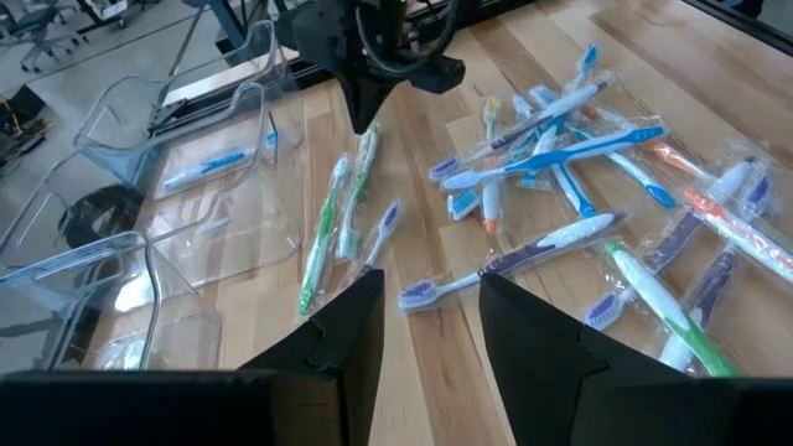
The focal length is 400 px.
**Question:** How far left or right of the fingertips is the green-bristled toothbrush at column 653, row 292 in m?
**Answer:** Right 0.148 m.

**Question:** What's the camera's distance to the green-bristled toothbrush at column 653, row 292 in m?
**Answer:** About 0.248 m.

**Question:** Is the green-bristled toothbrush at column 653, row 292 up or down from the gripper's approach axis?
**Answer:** Down.

